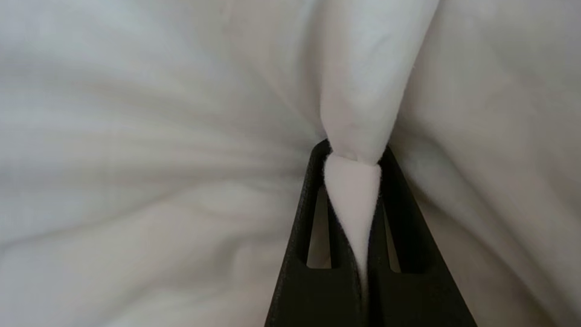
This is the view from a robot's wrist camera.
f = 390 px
How much distance separates the camera from the surface at [229, 203], in millimeters? Number only.

159

How far into the scene is the surface at [185, 188], counting from the camera, in millimeters? Number only.

162

Less than 270 mm between the lens and the surface at [192, 202]? Answer yes or no.

yes

So how far away from us is the surface at [257, 236] in this picture, in millimeters? Number only.

151

How much is the distance from the surface at [257, 236] to the surface at [223, 212], in millimeters? Number only.

18

What's the depth to the surface at [221, 179], in millimeters? Number only.

160

From where this photo was taken, how far away is the surface at [223, 212], in millimeters? Number only.

158

